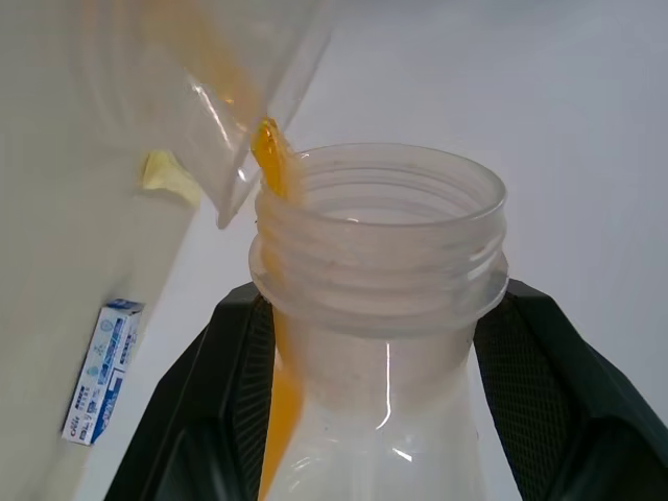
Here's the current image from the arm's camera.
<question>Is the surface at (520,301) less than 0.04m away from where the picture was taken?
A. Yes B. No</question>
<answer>B</answer>
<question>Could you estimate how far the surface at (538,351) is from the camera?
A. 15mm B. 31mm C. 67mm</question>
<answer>C</answer>
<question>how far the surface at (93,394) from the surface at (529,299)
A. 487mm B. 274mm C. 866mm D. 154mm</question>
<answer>A</answer>
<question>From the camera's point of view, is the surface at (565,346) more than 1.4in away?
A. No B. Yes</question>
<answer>B</answer>
